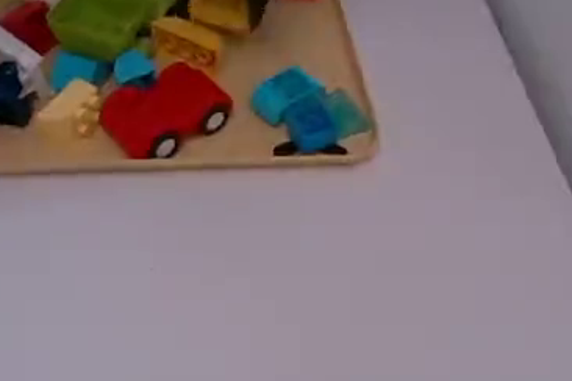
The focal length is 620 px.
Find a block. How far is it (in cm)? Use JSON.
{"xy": [274, 94], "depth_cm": 50.9}
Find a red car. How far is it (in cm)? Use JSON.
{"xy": [149, 121], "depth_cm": 46.1}
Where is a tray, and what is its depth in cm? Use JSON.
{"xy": [305, 35], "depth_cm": 59.5}
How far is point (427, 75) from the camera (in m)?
0.59
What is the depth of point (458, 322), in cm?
43.7
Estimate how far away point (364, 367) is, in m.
0.41
